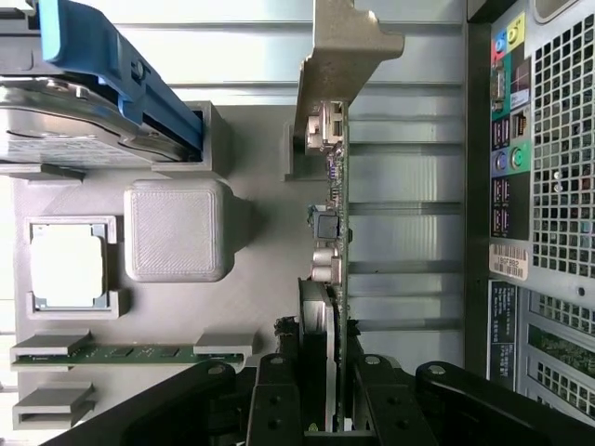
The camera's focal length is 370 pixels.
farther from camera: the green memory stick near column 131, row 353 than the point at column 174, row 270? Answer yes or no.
Yes.

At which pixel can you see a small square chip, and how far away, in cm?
column 68, row 265, 22.3 centimetres

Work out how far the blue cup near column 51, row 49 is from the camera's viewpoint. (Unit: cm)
Not in frame.

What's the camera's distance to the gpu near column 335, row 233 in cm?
13.9 centimetres.

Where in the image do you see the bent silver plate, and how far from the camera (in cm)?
column 349, row 47, 9.7 centimetres

